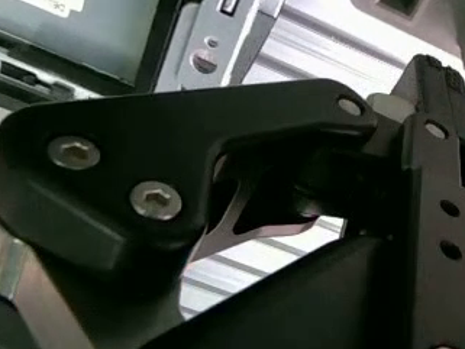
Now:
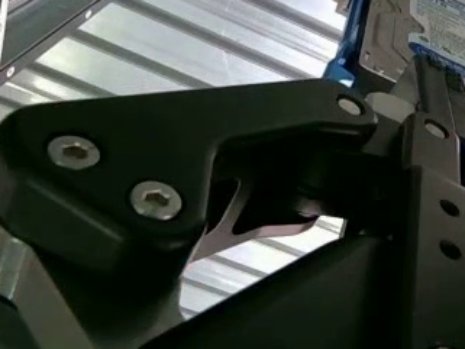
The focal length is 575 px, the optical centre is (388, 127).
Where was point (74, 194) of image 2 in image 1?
on the gripper
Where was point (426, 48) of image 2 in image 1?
out of view
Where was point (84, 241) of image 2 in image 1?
on the gripper
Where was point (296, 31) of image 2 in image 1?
hidden
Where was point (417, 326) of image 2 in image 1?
on the gripper
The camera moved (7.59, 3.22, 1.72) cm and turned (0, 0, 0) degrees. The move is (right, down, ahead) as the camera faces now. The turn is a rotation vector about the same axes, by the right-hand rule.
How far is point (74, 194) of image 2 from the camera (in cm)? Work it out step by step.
In image 1: it moves with the camera, so can't triangulate
Estimated depth ≈ 6.9 cm
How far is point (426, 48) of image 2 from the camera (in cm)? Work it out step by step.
In image 1: out of view, so can't triangulate
Estimated depth ≈ 26.2 cm
